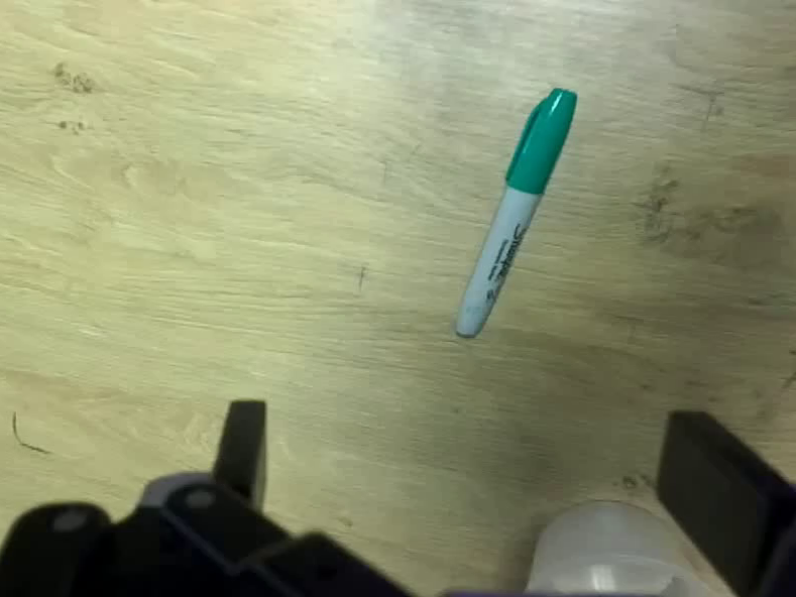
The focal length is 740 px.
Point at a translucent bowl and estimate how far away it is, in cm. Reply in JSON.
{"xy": [606, 551], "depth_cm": 41.5}
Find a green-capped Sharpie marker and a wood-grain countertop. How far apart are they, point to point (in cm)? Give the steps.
Green-capped Sharpie marker: pixel (513, 216), depth ≈ 38.6 cm
Wood-grain countertop: pixel (12, 304), depth ≈ 50.5 cm
Offset in the image plane ≈ 31.1 cm
Depth offset = 50.5 − 38.6 = 11.9 cm
Total distance = √(offset in the image plane² + depth offset²) = √(31.1² + 11.9²) = 33.3 cm
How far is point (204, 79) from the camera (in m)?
0.411
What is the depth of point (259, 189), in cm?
42.9
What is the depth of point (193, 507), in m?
0.114
